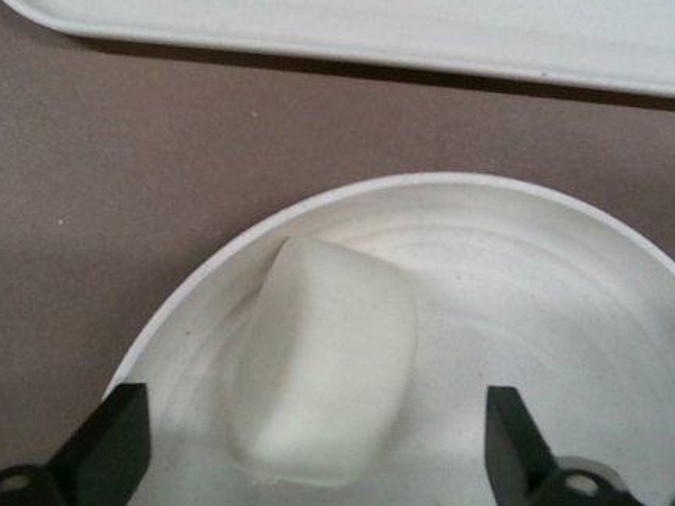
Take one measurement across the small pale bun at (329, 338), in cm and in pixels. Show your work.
Physical span ≈ 5.8 cm
Endpoints: (284, 480), (357, 252)
Span in the image = √((357 - 284)² + (480 - 252)²) = 239 px
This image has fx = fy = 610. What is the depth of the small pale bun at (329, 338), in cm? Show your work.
Depth = focal length · physical span / span in the image = 610 · 5.8 / 239 = 14.8 cm
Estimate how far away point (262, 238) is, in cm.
16.5
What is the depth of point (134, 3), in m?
0.183
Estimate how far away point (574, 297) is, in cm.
18.7
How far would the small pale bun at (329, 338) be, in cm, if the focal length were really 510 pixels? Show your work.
Depth = focal length · physical span / span in the image = 510 · 5.8 / 239 = 12.4 cm
